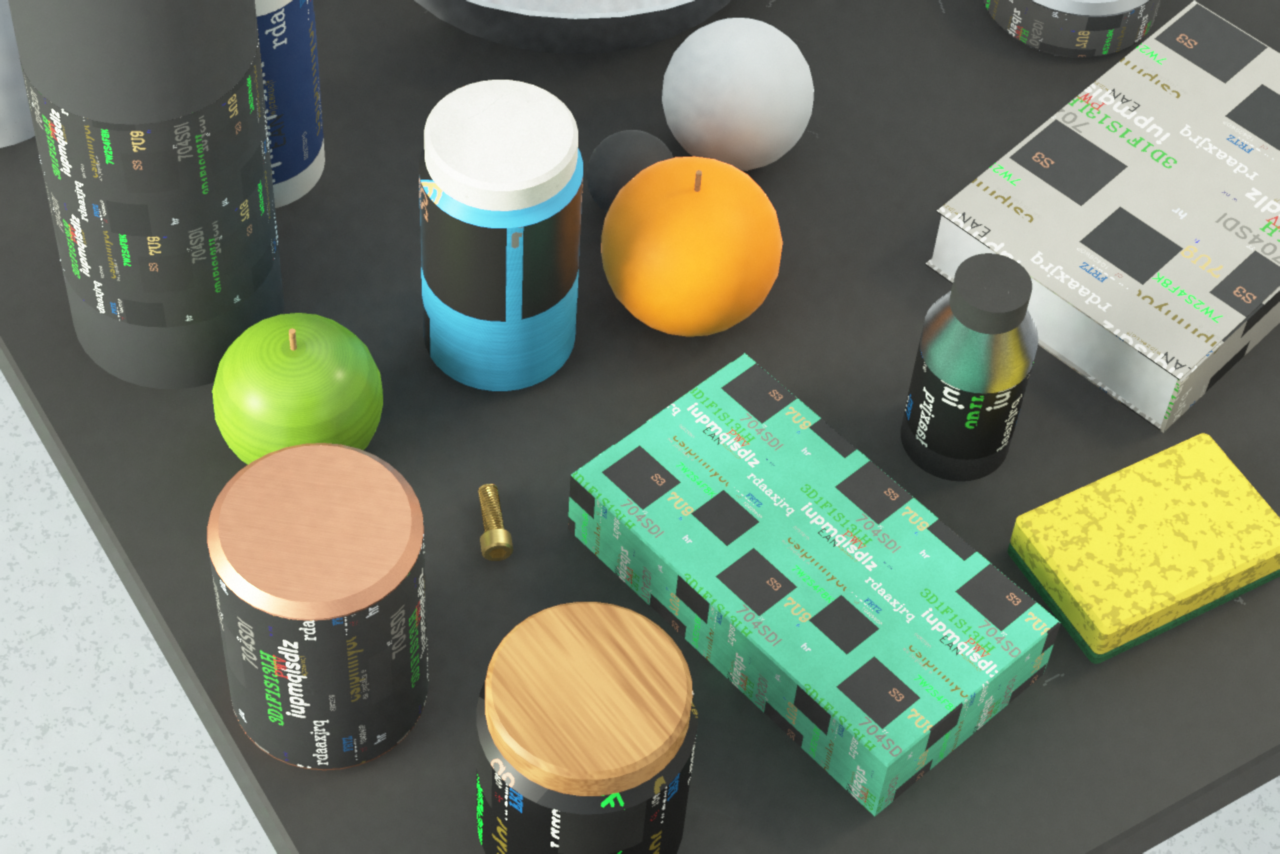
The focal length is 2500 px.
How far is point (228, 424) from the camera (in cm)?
97.1
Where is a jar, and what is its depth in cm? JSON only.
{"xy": [500, 234], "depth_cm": 95.2}
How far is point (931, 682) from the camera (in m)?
0.92
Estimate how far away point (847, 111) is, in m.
1.15
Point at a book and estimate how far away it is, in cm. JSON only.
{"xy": [1145, 216], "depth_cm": 106.7}
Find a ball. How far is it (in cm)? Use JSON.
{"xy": [738, 93], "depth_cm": 106.8}
